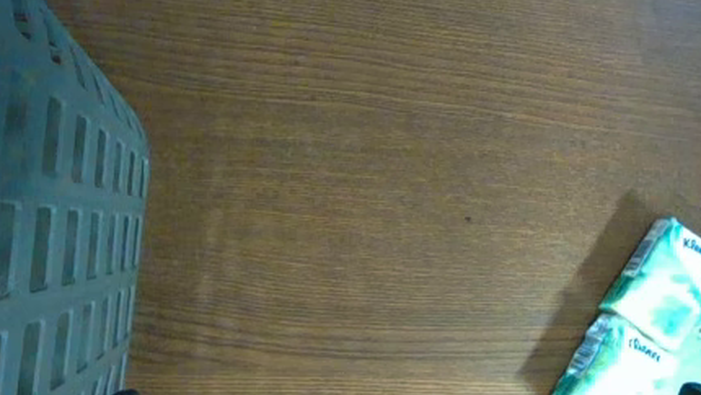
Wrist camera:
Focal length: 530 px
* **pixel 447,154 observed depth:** 35.5 cm
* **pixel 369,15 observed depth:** 36.0 cm
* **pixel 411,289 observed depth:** 34.7 cm
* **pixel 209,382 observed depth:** 33.5 cm
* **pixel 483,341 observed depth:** 34.6 cm
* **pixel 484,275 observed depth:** 35.0 cm
